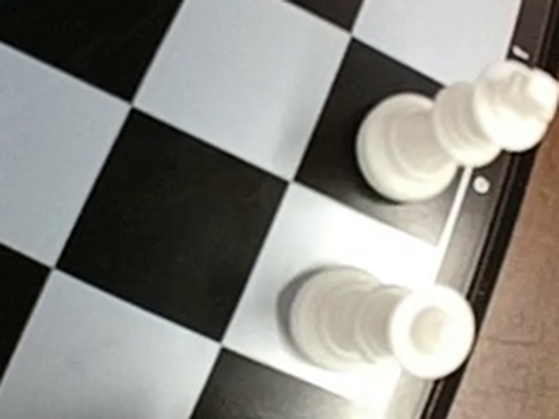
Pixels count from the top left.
point <130, 297> depth: 12.0 cm
less depth (point <302, 314> vs point <519, 172>): point <302, 314>
distance from camera to point <517, 112>: 9.7 cm
nearer to lens (point <536, 7> / point <433, 295>): point <433, 295>
point <319, 162> depth from viewpoint: 13.2 cm
